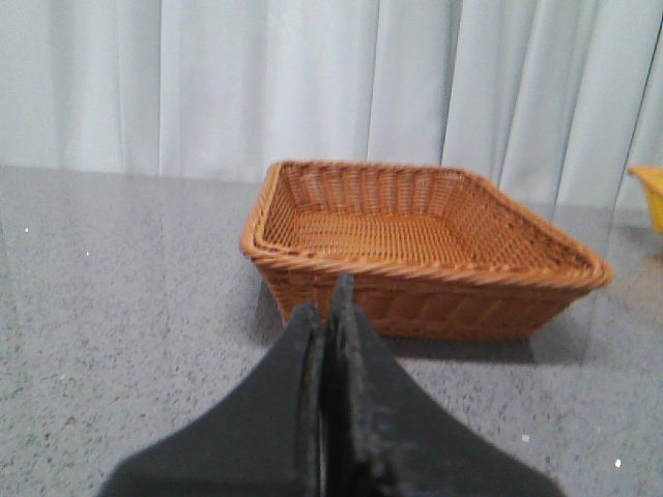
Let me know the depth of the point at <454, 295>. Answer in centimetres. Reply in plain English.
The point at <454, 295> sits about 31.4 cm away.
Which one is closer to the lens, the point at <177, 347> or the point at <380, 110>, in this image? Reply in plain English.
The point at <177, 347> is in front.
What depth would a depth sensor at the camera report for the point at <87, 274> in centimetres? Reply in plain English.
42.1 cm from the camera.
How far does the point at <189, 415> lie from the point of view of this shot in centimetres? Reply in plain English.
That's 26.3 cm.
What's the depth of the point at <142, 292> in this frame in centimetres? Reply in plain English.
Approximately 39.6 cm.
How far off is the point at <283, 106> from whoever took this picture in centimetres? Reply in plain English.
Somewhere near 75.0 cm.
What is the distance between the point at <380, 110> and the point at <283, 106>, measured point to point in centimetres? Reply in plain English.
I'd say 14.4 cm.
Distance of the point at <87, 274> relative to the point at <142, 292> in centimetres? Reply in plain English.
Roughly 6.1 cm.
